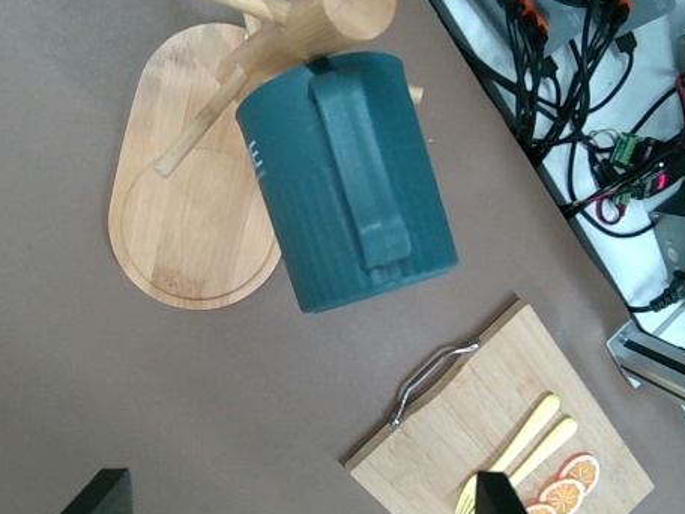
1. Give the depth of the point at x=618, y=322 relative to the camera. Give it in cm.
62.4 centimetres
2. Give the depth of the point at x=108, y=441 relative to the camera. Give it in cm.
47.6 centimetres
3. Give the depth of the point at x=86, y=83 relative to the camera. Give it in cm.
41.9 centimetres
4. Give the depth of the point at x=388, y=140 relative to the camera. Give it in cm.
22.0 centimetres
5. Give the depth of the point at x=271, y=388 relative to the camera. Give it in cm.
51.4 centimetres
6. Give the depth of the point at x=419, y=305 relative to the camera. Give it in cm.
54.5 centimetres
